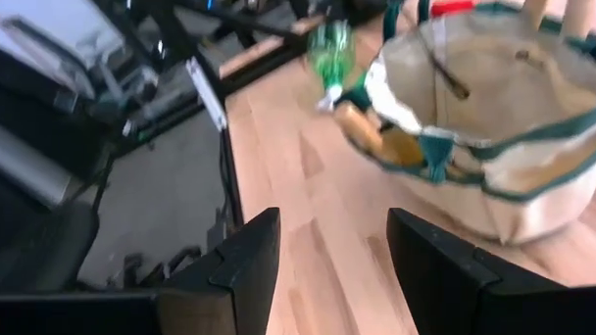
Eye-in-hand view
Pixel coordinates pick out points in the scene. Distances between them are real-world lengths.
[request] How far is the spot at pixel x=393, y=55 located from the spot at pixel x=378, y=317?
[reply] 25.9 cm
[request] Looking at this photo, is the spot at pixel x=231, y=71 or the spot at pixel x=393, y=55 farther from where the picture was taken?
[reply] the spot at pixel x=231, y=71
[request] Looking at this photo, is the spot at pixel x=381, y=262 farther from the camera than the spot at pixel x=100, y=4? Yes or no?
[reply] no
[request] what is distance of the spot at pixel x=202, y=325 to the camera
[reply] 4.5 cm
